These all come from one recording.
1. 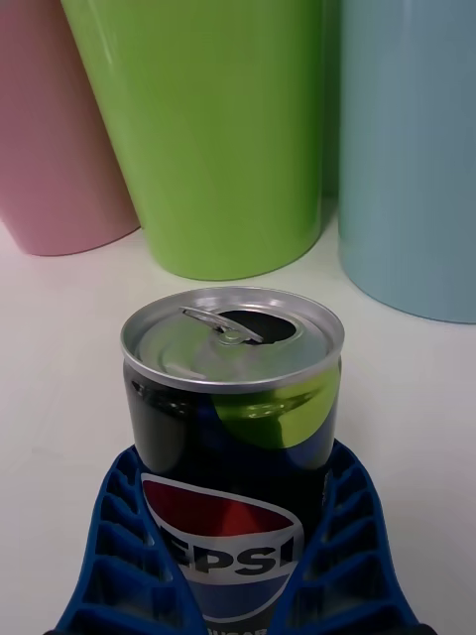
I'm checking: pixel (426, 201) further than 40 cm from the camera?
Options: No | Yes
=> No
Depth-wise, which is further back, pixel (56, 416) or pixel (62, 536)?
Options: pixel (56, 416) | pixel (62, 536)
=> pixel (56, 416)
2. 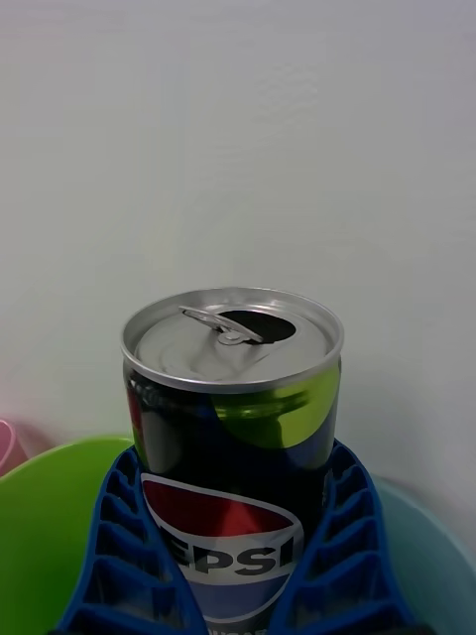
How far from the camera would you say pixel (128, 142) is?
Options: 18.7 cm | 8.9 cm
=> 18.7 cm
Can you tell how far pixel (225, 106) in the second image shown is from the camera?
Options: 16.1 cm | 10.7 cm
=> 16.1 cm
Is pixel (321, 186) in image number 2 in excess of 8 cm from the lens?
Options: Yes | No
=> Yes
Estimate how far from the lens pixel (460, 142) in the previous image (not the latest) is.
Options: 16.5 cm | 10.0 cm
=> 16.5 cm
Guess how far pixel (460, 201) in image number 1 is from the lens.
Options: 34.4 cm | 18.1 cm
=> 18.1 cm
